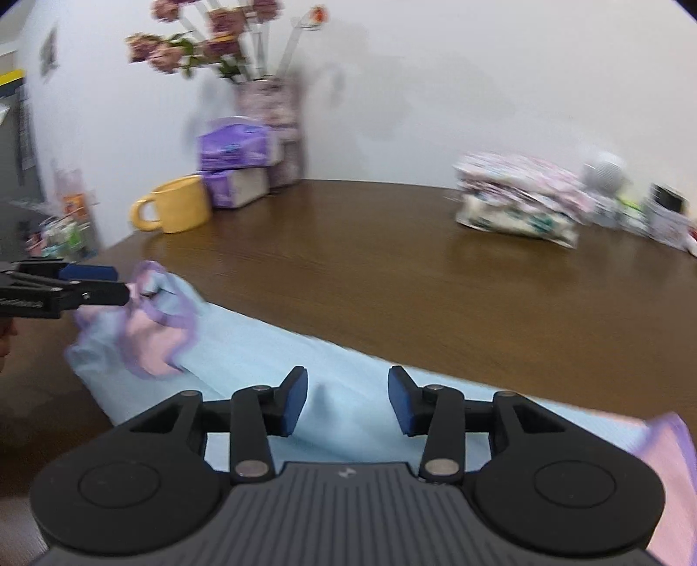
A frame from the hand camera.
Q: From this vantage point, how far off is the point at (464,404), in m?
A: 0.084 m.
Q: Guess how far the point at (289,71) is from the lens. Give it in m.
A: 0.607 m.
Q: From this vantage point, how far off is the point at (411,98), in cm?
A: 54.9 cm.
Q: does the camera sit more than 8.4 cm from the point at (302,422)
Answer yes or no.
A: Yes.
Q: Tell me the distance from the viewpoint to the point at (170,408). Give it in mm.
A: 77 mm.
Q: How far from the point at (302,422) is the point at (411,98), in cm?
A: 61.1 cm.
